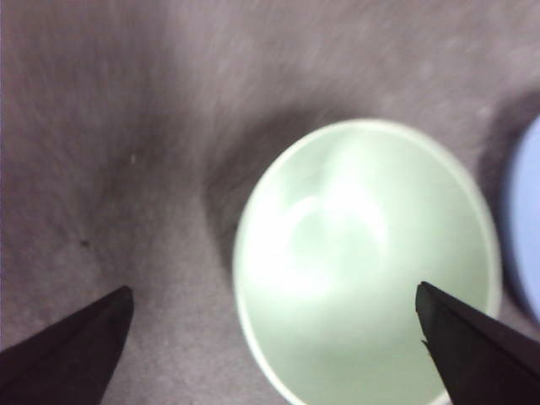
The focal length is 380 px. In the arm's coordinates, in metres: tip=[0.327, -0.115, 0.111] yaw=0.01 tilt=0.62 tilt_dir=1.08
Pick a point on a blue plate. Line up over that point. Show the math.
Blue plate: pixel (521, 196)
Going straight down, the gripper lands at: (225, 286)
Error right in the picture: about 0.204 m
Error up in the picture: about 0.057 m
Picture right, in the arm's axes = (cos(yaw), sin(yaw)) = (cos(0.01), sin(0.01)) = (1.000, 0.010)
Picture up, in the arm's axes = (-sin(yaw), cos(yaw)) = (-0.010, 1.000)
Move = error right * picture right + error up * picture up = 0.204 * (1.000, 0.010) + 0.057 * (-0.010, 1.000) = (0.203, 0.059) m
New position = tip + move = (0.327, -0.115) + (0.203, 0.059) = (0.530, -0.056) m
Length of the move = sqrt(0.203^2 + 0.059^2) = 0.211 m
Already lined up (within 0.02 m)? 0.211 >= 0.02, so no
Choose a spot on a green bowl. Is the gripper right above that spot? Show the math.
Green bowl: pixel (364, 213)
Going straight down, the gripper lands at: (225, 286)
Error right in the picture: about 0.087 m
Error up in the picture: about 0.043 m
Picture right, in the arm's axes = (cos(yaw), sin(yaw)) = (cos(0.01), sin(0.01)) = (1.000, 0.010)
Picture up, in the arm's axes = (-sin(yaw), cos(yaw)) = (-0.010, 1.000)
Move = error right * picture right + error up * picture up = 0.087 * (1.000, 0.010) + 0.043 * (-0.010, 1.000) = (0.087, 0.044) m
New position = tip + move = (0.327, -0.115) + (0.087, 0.044) = (0.414, -0.071) m
Length of the move = sqrt(0.087^2 + 0.044^2) = 0.097 m
Lined up (within 0.02 m)? 0.097 >= 0.02, so no
